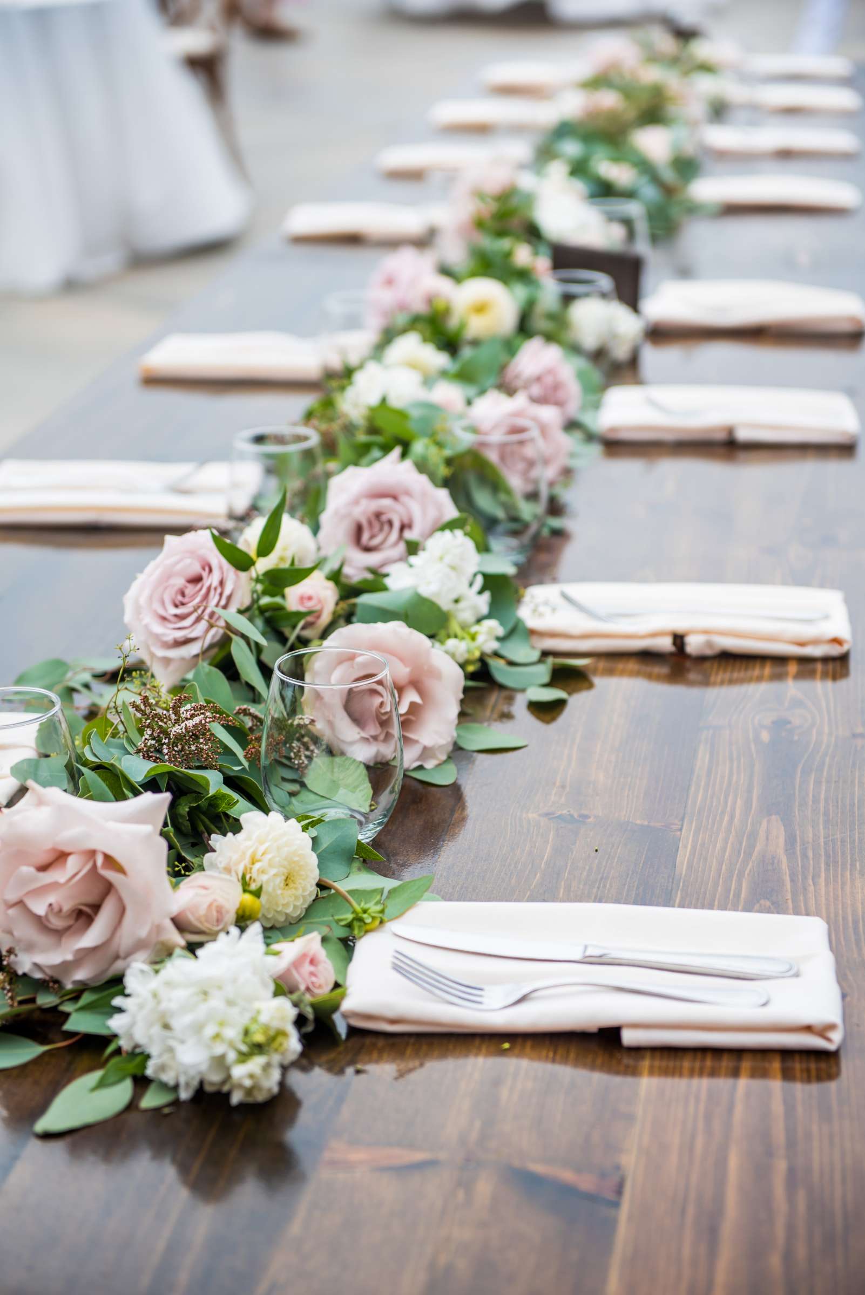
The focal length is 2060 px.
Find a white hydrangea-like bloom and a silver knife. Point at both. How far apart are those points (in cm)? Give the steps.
White hydrangea-like bloom: pixel (210, 1020), depth ≈ 98.7 cm
Silver knife: pixel (597, 953), depth ≈ 108.2 cm
Gap in the image plane ≈ 19.4 cm
Depth gap = 108.2 - 98.7 = 9.5 cm
Distance = √(gap in the image plane² + depth gap²) = √(19.4² + 9.5²) = 21.6 cm
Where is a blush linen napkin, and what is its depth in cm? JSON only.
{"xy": [606, 1008], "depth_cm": 104.1}
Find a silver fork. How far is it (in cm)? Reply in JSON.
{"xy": [524, 991], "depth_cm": 105.6}
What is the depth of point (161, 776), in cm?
116.5
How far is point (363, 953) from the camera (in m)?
1.085
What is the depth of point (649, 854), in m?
1.194
